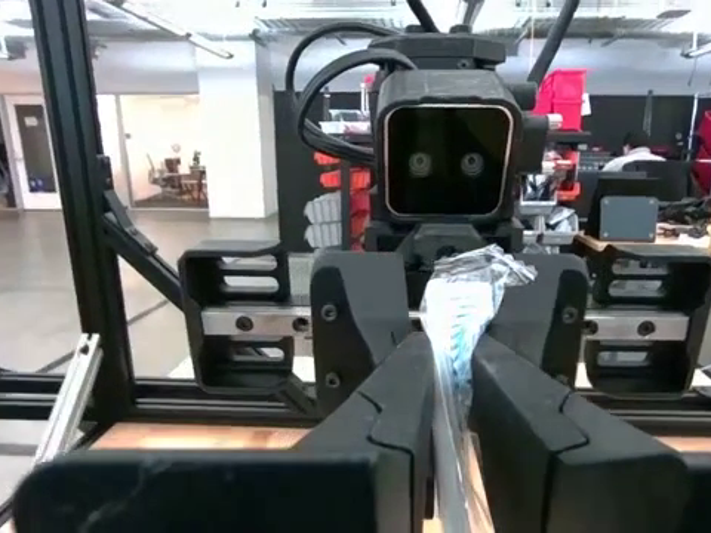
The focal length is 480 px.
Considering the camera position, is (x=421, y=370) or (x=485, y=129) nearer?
(x=421, y=370)

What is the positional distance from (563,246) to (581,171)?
334mm

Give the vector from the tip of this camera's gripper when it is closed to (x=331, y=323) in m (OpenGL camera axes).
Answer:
(-0.028, 0.001, -0.044)

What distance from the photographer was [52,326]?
10.838 feet

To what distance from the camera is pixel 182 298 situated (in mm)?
172

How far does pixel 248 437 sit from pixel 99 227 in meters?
0.268

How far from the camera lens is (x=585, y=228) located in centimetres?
200.8

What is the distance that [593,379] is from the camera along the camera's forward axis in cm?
17.1

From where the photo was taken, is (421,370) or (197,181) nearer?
(421,370)

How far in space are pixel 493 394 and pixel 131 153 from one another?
18.568ft

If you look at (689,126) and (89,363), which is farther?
(689,126)

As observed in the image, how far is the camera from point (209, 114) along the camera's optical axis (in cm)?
499.7

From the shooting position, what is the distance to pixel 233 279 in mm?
182

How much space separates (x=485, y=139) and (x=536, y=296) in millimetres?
60

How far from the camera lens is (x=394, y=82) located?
175mm

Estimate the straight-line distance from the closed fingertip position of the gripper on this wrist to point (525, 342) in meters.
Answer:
0.037

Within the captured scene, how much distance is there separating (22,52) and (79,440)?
5494 mm

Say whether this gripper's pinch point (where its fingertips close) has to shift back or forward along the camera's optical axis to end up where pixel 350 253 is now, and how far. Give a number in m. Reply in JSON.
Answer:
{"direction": "forward", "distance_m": 0.044}

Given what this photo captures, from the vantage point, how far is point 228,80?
492.1cm

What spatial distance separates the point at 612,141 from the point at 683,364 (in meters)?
4.811

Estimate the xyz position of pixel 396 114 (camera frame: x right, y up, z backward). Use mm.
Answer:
(14, 52, -163)

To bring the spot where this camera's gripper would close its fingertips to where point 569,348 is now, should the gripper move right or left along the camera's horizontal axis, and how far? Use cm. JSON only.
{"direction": "right", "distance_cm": 4.6}

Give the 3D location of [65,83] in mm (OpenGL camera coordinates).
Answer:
(-276, 176, -484)

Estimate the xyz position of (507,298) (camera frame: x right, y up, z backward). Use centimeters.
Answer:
(4.5, -0.9, -13.8)

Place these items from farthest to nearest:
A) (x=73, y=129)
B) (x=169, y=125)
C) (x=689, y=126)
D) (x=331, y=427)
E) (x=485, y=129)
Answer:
(x=169, y=125), (x=689, y=126), (x=73, y=129), (x=485, y=129), (x=331, y=427)

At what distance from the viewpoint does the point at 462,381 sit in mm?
94

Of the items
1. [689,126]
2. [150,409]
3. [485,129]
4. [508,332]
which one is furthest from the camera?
[689,126]
